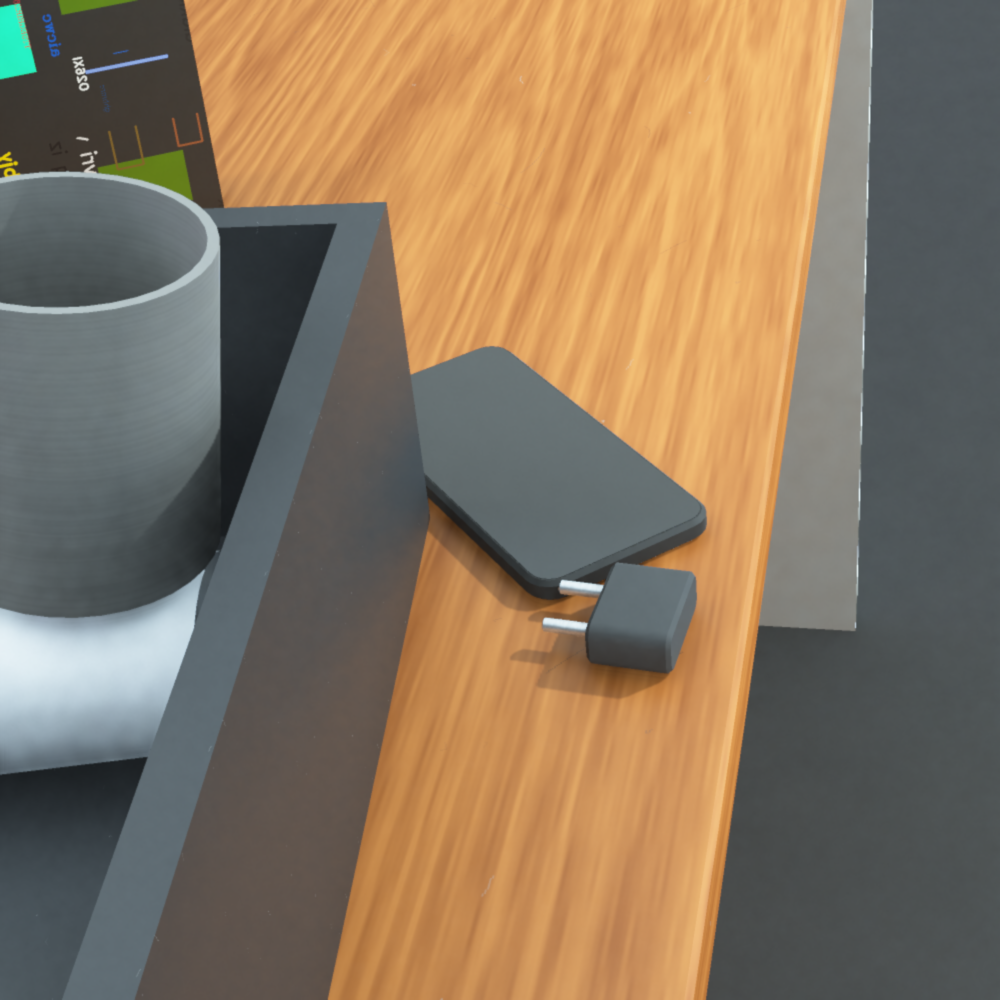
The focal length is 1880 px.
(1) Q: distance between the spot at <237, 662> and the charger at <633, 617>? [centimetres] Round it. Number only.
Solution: 19
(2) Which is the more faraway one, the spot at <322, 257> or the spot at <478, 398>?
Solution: spot at <478, 398>
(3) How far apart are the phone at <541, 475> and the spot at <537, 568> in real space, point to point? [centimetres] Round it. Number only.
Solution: 5
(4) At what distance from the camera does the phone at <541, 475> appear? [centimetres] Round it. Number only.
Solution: 64
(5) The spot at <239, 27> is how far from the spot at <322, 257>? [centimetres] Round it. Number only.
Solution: 51
